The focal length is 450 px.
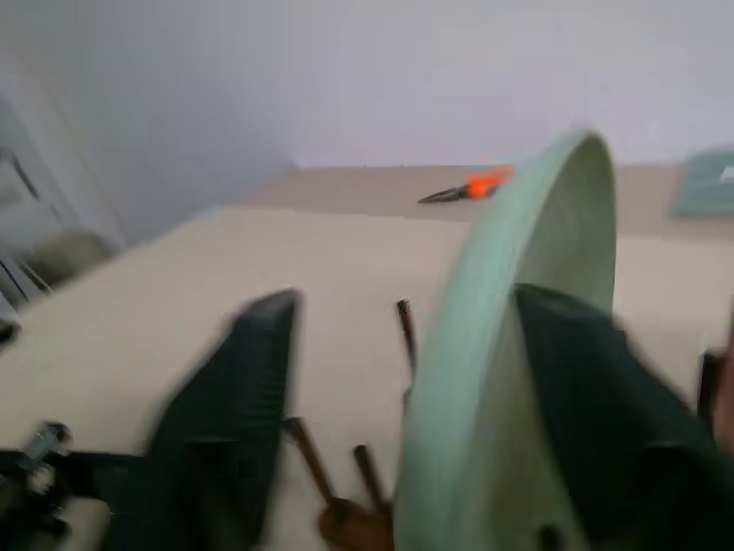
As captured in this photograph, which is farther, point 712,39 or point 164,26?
point 164,26

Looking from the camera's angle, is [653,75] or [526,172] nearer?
[526,172]

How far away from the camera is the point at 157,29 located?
3.022 feet

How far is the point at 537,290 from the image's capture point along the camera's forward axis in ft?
0.300

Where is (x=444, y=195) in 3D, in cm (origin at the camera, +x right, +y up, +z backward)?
(11.6, 11.1, -63.0)

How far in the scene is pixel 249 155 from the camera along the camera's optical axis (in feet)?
3.242

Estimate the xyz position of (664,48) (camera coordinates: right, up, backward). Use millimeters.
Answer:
(338, 252, -498)

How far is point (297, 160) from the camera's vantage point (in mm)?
927

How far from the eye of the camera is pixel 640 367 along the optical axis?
0.231 ft

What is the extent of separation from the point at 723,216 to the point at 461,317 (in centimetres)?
46.2

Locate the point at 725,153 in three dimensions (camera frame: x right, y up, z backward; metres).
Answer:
(0.408, 0.137, -0.502)

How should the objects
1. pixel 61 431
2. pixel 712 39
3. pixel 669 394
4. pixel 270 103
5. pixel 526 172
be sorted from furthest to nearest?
pixel 270 103 > pixel 712 39 > pixel 61 431 > pixel 526 172 > pixel 669 394

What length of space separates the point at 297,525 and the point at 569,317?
244 millimetres

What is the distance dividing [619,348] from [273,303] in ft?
0.201

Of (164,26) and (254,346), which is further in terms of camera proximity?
(164,26)

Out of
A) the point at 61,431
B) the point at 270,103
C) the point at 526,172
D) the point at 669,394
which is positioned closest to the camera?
the point at 669,394

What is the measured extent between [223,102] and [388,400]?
2.699 ft

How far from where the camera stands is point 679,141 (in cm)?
54.1

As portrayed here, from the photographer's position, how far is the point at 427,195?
65.6cm

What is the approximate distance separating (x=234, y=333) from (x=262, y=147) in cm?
94.0

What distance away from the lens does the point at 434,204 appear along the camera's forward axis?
62.8 centimetres

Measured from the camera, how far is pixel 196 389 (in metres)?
0.071

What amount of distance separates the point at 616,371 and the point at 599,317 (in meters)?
0.013
